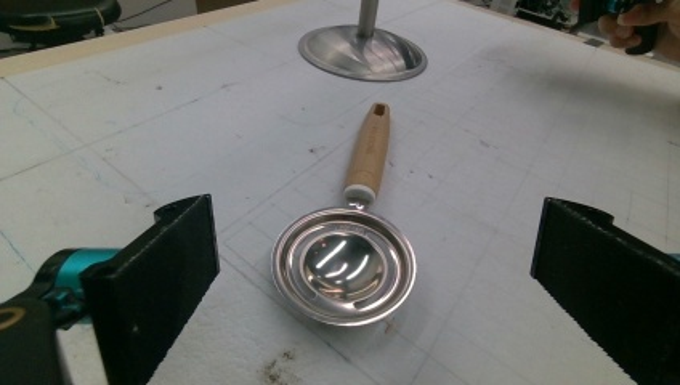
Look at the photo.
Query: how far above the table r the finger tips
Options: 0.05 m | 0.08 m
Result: 0.08 m
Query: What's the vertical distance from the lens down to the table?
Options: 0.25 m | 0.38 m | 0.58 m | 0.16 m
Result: 0.16 m
